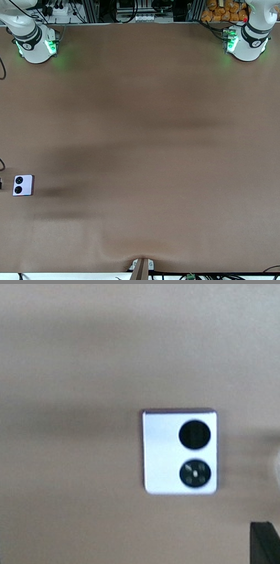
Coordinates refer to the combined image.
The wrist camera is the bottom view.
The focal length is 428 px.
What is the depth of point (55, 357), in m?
0.439
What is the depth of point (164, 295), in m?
0.426
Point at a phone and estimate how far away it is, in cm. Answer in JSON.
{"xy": [180, 452], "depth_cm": 43.4}
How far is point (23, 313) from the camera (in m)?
0.436
